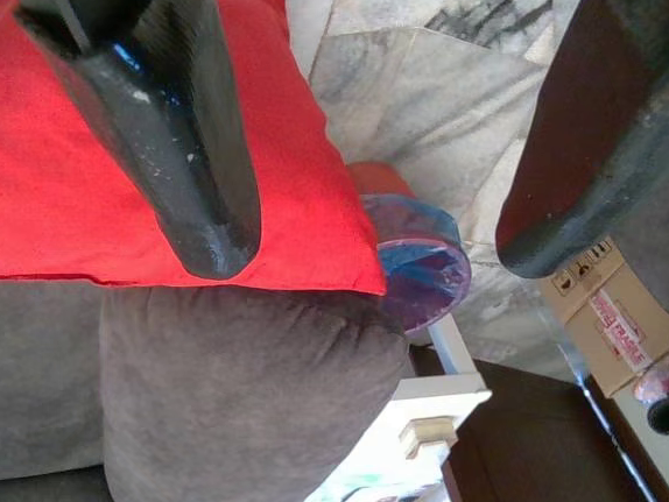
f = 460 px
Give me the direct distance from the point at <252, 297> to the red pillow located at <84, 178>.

Approx. 5.7 in

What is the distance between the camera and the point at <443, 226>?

Approx. 29.2 in

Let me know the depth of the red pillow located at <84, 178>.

Approx. 10.5 in

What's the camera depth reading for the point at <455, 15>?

Approx. 28.5 in

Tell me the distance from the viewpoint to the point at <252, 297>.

Approx. 14.1 in

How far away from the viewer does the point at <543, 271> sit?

Approx. 3.6 in

